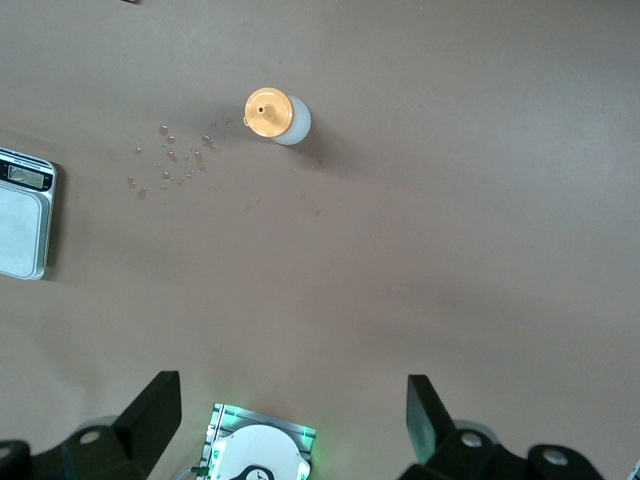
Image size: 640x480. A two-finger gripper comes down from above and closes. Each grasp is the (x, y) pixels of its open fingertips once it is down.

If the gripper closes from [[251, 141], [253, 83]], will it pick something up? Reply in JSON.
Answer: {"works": true}

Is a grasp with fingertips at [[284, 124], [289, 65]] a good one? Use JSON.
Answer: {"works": false, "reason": "finger_hits_object"}

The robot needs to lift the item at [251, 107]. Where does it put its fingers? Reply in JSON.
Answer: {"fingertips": [[260, 144], [284, 82]]}

